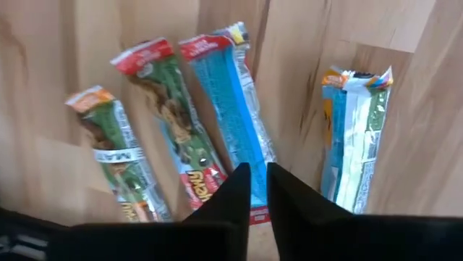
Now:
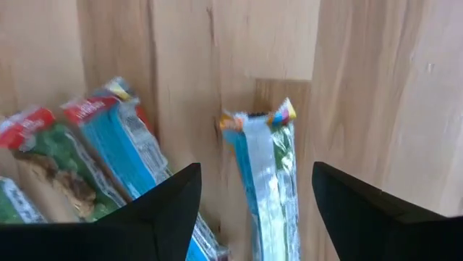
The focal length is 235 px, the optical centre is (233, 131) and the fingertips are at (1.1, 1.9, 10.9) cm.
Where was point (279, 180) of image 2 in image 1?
[365, 139]
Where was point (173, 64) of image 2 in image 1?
[283, 18]
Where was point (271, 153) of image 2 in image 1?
[366, 113]
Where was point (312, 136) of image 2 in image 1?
[399, 105]
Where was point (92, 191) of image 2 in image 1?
[189, 123]
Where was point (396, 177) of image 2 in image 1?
out of view
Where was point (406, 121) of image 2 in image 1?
out of view
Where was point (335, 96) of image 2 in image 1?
[435, 70]
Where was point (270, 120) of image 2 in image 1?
[369, 83]
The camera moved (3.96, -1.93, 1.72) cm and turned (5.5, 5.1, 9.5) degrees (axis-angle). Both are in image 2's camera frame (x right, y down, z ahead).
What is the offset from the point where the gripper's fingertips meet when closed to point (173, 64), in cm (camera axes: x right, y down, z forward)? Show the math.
Same point in image 1: (283, 18)
Lens distortion: small
Without the rotation = (283, 18) rotated by (-5.5, -5.1, -9.5) degrees = (244, 41)
Shift in x = 244 - 173 = 71 px
Pixels from centre = 244 - 233 = 11 px
Depth = (focal length * move right - pixels from centre * move ahead) / shift = (235 * 3.96 - 11 * 1.72) / 71 = (930.6 - 18.92) / 71 = 911.68 / 71 = 12.8 cm
Right of the camera = (x - centre x) * depth / focal length = (173 - 233) * 12.8 / 235 = -3.3 cm
Down from the camera = (y - centre y) * depth / focal length = (64 - 131) * 12.8 / 235 = -3.6 cm
From the fingertips = (right, down, depth) - fingertips = (-3.3, -3.6, 12.8) - (1.1, 1.9, 10.9) = (-4.4, -5.5, 1.9) cm
Between the fingers? no
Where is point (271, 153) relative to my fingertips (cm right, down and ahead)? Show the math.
Same point in image 1: (366, 113)
Lens distortion: small
Without the rotation = (366, 113) rotated by (-5.5, -5.1, -9.5) degrees = (336, 117)
Shift in x = 336 - 271 = 65 px
Pixels from centre = 336 - 233 = 103 px
Depth = (focal length * move right - pixels from centre * move ahead) / shift = (235 * 3.96 - 103 * 1.72) / 65 = (930.6 - 177.16) / 65 = 753.44 / 65 = 11.6 cm
Right of the camera = (x - centre x) * depth / focal length = (271 - 233) * 11.6 / 235 = 1.9 cm
Down from the camera = (y - centre y) * depth / focal length = (153 - 131) * 11.6 / 235 = 1.1 cm
From the fingertips = (right, down, depth) - fingertips = (1.9, 1.1, 11.6) - (1.1, 1.9, 10.9) = (0.8, -0.8, 0.7) cm
Between the fingers? maybe
